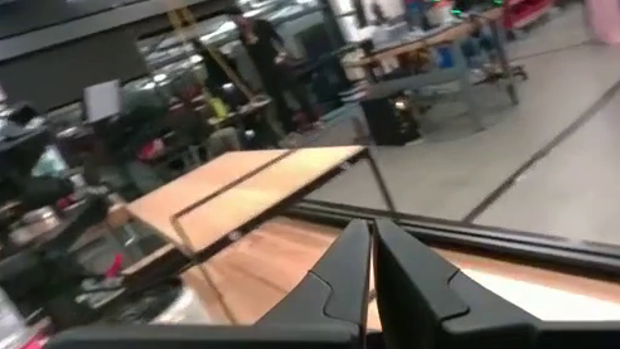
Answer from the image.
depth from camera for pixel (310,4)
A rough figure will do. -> approx. 438 cm
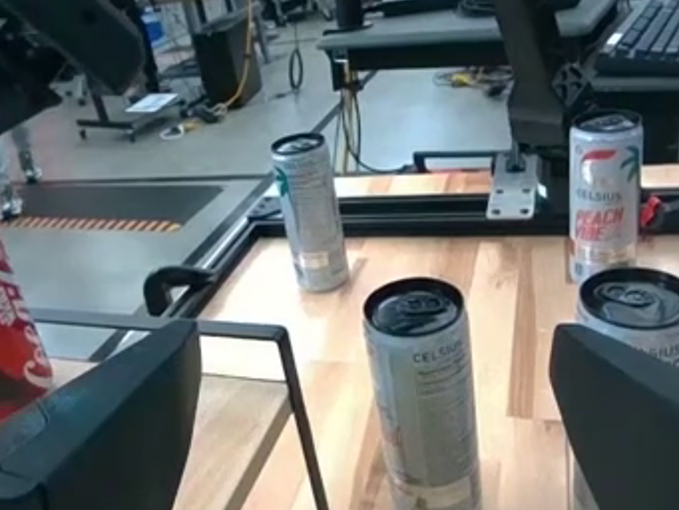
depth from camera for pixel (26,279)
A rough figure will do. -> approx. 268 cm
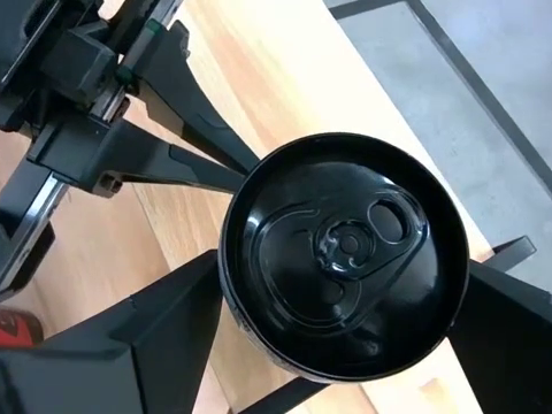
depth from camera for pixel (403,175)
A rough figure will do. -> approx. 9 cm
